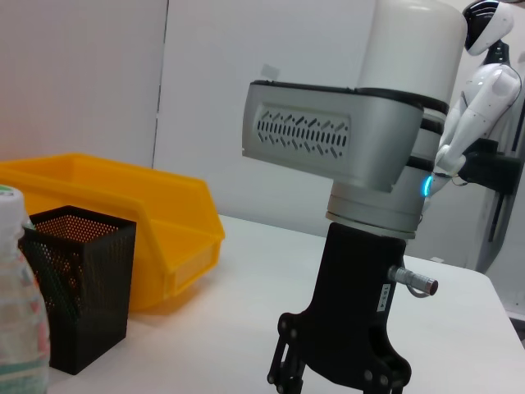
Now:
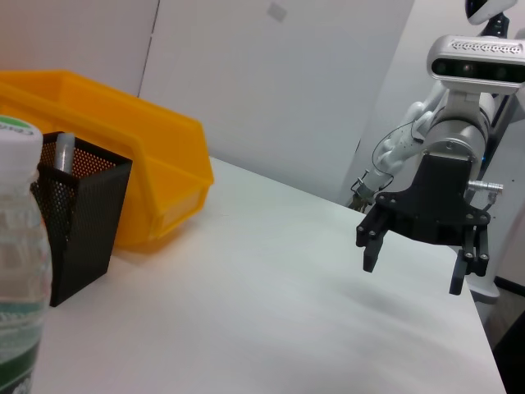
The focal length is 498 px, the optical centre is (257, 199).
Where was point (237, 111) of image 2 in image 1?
[246, 168]
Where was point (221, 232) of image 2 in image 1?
[239, 286]
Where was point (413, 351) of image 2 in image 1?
[448, 382]
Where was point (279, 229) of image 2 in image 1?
[298, 276]
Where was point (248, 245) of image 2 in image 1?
[268, 295]
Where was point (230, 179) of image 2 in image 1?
[246, 234]
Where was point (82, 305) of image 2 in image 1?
[101, 371]
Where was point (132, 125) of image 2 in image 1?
[141, 194]
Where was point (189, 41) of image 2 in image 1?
[192, 111]
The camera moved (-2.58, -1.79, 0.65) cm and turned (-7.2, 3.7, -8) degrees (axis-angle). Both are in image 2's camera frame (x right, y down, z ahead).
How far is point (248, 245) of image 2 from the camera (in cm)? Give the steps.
Match in image 1: (268, 295)
Lens distortion: small
With the camera's turn undone = (268, 295) rotated by (7.2, -3.7, 8) degrees = (227, 230)
Disparity in x = 227 - 248 = -21 px
Pixels from centre = 227 - 257 = -30 px
Depth = (focal length · move right - pixels from centre · move ahead) / disparity = (498 · (-2.58) - (-30) · 0.65) / (-21) = (-1284.84 - (-19.5)) / (-21) = -1265.34 / (-21) = 60.3 cm
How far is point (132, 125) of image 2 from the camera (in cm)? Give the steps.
Match in image 1: (141, 194)
Lens distortion: small
With the camera's turn undone = (141, 194) rotated by (7.2, -3.7, 8) degrees = (111, 112)
Disparity in x = 111 - 132 = -21 px
Pixels from centre = 111 - 257 = -146 px
Depth = (focal length · move right - pixels from centre · move ahead) / disparity = (498 · (-2.58) - (-146) · 0.65) / (-21) = (-1284.84 - (-94.9)) / (-21) = -1189.94 / (-21) = 56.7 cm
